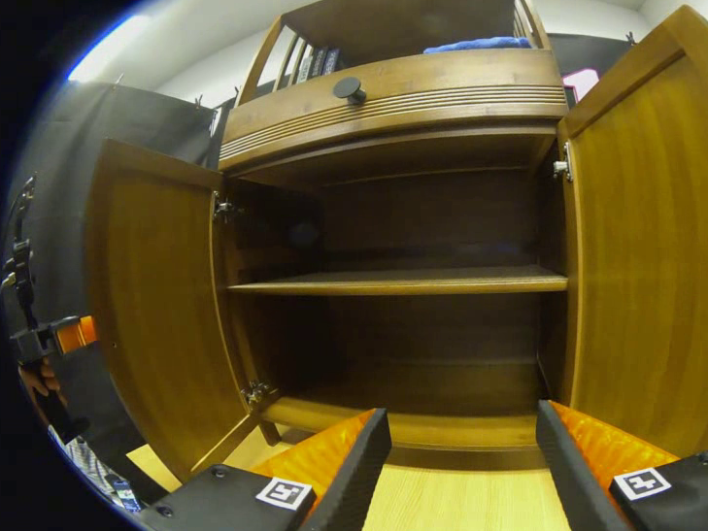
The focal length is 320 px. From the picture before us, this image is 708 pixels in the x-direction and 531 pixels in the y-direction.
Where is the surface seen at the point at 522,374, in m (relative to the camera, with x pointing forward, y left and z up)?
(0.570, -0.355, -0.277)

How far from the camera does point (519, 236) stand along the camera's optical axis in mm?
615

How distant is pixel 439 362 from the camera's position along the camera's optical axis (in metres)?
0.726

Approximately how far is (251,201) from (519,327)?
672 millimetres

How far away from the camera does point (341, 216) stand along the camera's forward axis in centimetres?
79.5

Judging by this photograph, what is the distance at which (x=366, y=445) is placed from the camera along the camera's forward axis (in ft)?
0.359

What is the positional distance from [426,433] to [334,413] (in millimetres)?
194

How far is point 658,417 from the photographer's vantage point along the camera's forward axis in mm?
104

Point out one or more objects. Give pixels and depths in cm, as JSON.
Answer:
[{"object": "shelf", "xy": [403, 282], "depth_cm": 41.1}]

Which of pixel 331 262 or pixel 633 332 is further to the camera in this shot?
pixel 331 262

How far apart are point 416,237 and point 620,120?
57.0cm

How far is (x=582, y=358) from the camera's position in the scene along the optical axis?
0.879ft

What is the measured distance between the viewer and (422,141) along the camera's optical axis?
392mm

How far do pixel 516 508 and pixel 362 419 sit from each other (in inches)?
16.47

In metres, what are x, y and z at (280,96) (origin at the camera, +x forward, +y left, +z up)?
(0.479, 0.161, 0.338)

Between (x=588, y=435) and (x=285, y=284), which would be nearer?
(x=588, y=435)

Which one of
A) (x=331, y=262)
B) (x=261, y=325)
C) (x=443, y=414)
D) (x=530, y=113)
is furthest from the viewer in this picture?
(x=331, y=262)

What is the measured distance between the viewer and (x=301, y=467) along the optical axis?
9.2 centimetres
